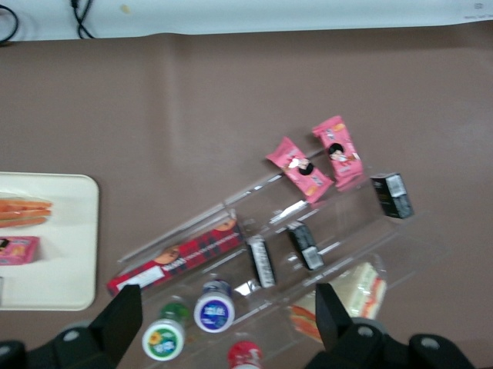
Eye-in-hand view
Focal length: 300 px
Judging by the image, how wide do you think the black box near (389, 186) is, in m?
0.048 m
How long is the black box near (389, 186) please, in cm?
7.7 cm
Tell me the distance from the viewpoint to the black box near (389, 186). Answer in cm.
46.9 cm
